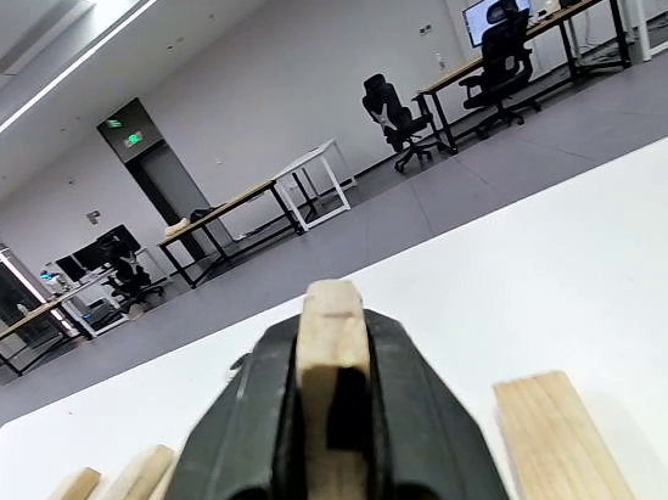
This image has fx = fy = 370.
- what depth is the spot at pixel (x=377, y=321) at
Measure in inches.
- Roughly 3.1 inches from the viewpoint.
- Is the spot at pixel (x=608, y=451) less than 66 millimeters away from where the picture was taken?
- no
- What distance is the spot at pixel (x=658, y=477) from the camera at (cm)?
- Close to 12.9 centimeters.
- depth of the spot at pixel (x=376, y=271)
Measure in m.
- Roughly 0.419 meters from the viewpoint.
